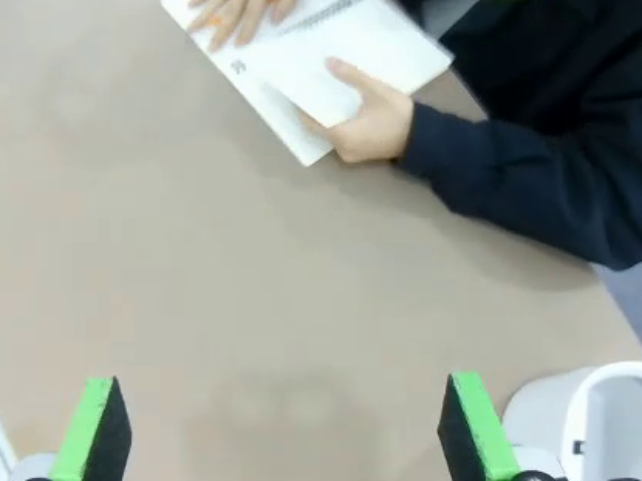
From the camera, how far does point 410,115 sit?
0.51 m

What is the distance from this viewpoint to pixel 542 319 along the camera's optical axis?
52.6 centimetres

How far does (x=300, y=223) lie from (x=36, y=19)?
1.405 ft

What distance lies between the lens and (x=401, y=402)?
496mm

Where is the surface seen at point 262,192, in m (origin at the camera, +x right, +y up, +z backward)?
(-0.058, 0.047, -0.550)

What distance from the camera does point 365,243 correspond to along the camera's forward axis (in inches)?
21.24

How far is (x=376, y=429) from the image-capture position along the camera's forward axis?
1.597 ft

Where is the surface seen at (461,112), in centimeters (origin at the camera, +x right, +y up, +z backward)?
(15.3, 14.1, -59.2)

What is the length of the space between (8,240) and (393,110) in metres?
0.41

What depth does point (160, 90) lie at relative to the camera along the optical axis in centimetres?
57.9

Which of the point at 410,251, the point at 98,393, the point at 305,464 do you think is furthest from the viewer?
the point at 410,251

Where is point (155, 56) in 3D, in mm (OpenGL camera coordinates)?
(-186, 207, -592)

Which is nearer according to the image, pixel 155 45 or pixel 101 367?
pixel 101 367

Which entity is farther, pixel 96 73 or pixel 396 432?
pixel 96 73

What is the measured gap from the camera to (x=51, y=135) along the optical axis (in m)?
0.56

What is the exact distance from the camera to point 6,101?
1.860 ft

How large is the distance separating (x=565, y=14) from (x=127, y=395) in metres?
0.56

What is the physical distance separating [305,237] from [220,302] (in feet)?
0.33

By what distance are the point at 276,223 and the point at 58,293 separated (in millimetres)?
226

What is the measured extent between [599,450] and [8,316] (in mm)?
603

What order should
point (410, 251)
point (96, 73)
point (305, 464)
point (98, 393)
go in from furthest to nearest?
point (96, 73)
point (410, 251)
point (305, 464)
point (98, 393)

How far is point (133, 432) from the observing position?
0.47 metres

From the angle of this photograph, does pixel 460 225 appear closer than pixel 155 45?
Yes
